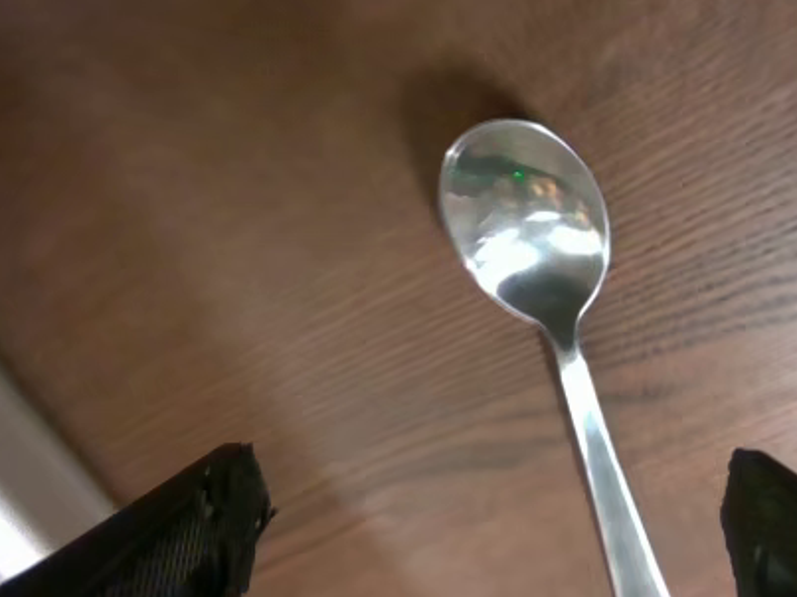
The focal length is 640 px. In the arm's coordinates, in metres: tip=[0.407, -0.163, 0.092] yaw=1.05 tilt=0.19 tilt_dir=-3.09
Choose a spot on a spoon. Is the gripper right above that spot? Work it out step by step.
Spoon: at (521, 196)
Where the gripper would land: (521, 284)
Offset right in the image: about -0.001 m
Offset up in the image: about 0.025 m
Image right, in the arm's axes = (cos(yaw), sin(yaw)) = (cos(1.05), sin(1.05)) = (0.498, 0.867)
Image up, in the arm's axes = (-sin(yaw), cos(yaw)) = (-0.867, 0.498)
Move = offset right * image right + offset up * image up = -0.001 * (0.498, 0.867) + 0.025 * (-0.867, 0.498) = (-0.022, 0.012) m
New position = tip + move = (0.407, -0.163) + (-0.022, 0.012) = (0.385, -0.151) m
Distance to move = sqrt((-0.022)^2 + 0.012^2) = 0.025 m
Lined up (within 0.02 m)? 0.025 >= 0.02, so no
